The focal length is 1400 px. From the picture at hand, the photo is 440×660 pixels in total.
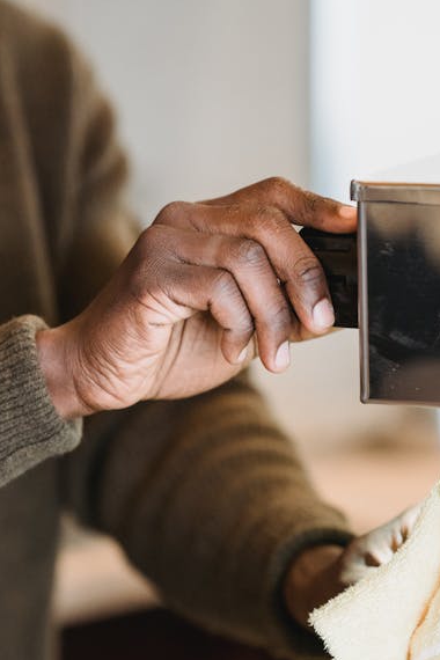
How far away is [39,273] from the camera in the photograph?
1064mm

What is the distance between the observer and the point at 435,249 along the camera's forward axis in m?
0.56

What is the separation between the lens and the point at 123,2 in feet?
7.81

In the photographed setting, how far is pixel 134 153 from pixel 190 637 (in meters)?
0.79

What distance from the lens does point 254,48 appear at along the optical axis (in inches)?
85.9

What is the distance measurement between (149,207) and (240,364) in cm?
167

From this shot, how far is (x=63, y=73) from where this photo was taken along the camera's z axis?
3.82 feet

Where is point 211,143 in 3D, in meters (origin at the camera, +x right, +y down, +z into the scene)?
(-0.01, -0.29, 2.22)

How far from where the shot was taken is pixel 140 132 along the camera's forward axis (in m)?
2.34

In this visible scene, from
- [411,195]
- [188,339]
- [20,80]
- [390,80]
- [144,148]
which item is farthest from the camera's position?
[144,148]

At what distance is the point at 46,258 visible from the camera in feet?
3.64

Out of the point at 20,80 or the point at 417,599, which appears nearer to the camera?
the point at 417,599

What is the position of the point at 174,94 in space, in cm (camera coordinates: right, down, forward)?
(-8, -39, 231)

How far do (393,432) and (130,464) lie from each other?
20 cm

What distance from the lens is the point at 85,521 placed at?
113 cm

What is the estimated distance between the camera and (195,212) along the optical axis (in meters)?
0.64

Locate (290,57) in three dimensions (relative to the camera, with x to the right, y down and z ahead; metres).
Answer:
(0.10, -0.41, 2.11)

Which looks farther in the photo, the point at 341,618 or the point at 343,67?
the point at 343,67

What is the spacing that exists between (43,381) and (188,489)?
1.12ft

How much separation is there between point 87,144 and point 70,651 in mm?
1147

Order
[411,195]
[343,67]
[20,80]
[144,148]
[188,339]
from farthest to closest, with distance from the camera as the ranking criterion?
[144,148], [343,67], [20,80], [188,339], [411,195]

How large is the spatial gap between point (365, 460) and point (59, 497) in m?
0.26

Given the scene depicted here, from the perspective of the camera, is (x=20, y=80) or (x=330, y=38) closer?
(x=20, y=80)
